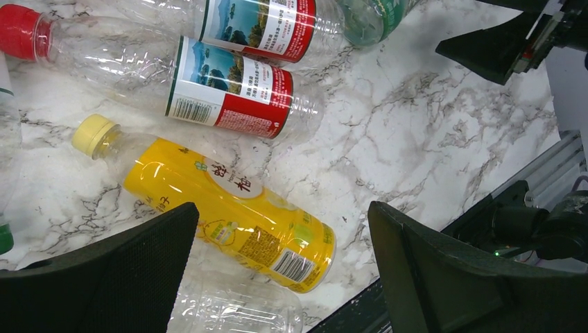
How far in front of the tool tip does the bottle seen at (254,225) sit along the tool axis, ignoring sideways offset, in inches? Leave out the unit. 1.4
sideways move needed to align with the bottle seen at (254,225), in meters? left: 0.025
